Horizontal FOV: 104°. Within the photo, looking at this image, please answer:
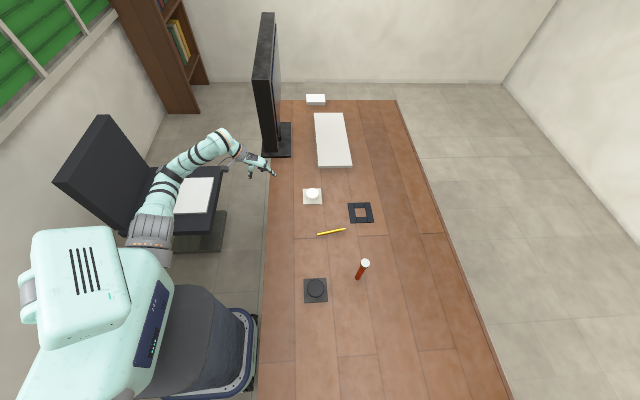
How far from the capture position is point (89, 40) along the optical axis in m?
1.675

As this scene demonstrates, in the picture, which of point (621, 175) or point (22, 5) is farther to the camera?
point (621, 175)

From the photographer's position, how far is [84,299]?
375 mm

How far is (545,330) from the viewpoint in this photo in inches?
65.13

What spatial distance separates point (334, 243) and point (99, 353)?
77.8 centimetres

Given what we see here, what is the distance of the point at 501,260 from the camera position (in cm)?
192.0

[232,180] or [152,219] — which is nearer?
[152,219]

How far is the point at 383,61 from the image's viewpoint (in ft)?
9.869

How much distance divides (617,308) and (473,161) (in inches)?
57.78

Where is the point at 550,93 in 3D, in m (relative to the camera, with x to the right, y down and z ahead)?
(2.484, -1.148, 2.722)

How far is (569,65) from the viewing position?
2524 mm

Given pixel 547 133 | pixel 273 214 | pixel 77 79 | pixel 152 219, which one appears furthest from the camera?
pixel 547 133

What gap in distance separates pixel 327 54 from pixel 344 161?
2.144 meters

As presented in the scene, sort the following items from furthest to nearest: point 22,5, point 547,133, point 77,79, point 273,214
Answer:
point 547,133, point 77,79, point 22,5, point 273,214

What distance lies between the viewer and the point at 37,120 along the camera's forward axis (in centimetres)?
138.3

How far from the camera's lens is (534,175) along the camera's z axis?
2438mm

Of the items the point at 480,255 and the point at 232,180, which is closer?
the point at 480,255

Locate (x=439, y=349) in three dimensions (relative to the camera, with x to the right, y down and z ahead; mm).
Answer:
(415, 520, 878)

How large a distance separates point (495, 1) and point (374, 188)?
281.2 cm

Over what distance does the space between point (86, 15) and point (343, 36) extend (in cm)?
217.6

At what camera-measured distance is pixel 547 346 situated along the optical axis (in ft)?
5.254

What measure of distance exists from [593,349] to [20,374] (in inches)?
128.14

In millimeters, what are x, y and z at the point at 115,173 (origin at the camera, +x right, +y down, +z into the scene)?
(-1061, -137, 1310)
